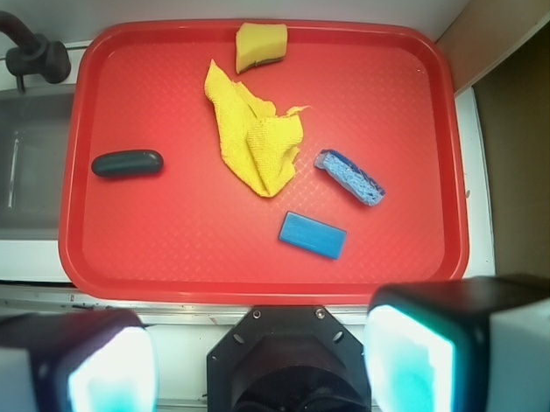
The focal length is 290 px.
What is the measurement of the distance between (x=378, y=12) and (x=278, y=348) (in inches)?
13.10

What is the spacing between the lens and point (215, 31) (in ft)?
0.954

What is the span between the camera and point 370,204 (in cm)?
26.9

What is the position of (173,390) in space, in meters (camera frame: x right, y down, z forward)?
(-0.097, 0.179, 0.263)

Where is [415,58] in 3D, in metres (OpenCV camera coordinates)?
(0.152, -0.160, 0.308)

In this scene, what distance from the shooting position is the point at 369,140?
295 mm

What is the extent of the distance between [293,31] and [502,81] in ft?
0.707

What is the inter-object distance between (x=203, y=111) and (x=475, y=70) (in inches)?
10.59

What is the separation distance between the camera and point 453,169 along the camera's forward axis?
285mm

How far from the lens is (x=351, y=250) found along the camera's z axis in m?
0.281

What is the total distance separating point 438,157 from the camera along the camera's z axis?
0.297 m

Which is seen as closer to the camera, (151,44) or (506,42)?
(506,42)

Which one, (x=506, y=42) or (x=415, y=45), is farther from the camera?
(x=415, y=45)

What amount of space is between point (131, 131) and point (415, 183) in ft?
0.955

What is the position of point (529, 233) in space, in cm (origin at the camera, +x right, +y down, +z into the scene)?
(23.6, 2.6, 25.5)

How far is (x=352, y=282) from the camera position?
0.910 ft

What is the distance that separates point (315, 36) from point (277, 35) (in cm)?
4.5

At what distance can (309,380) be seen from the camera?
7.04 inches

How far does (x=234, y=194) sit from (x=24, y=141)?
240 mm

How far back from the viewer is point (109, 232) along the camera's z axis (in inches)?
10.71
